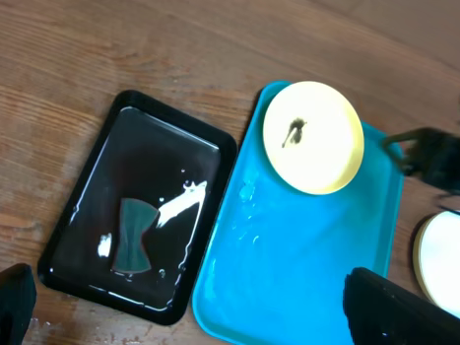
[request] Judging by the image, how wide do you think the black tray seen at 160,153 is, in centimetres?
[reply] Somewhere near 19.7cm.
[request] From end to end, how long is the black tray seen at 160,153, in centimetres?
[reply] About 28.5cm.
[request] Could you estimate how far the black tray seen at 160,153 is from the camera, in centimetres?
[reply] I'd say 46.5cm.
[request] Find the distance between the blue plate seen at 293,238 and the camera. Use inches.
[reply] It's roughly 19.6in from the lens.
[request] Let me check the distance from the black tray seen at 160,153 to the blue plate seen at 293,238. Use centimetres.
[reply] Roughly 24.4cm in a straight line.
